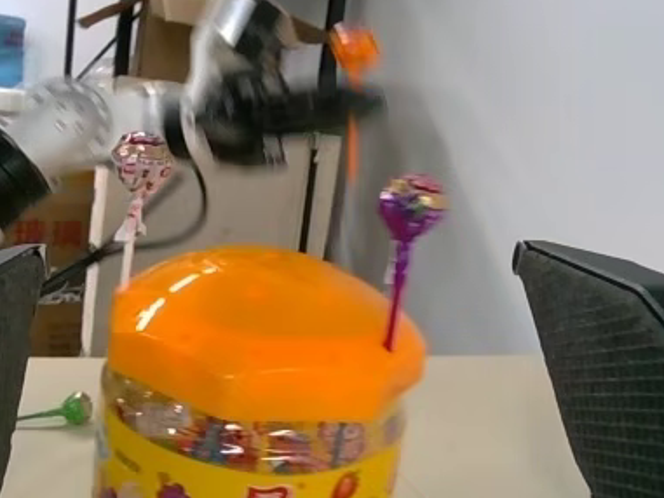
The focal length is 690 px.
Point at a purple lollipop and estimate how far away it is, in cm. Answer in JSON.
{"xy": [406, 195], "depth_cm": 28.0}
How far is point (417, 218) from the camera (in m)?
0.280
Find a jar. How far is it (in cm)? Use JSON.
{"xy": [251, 420], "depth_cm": 26.8}
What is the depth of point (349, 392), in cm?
27.8
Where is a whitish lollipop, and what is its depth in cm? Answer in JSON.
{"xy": [143, 159], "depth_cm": 31.0}
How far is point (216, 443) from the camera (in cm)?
27.0
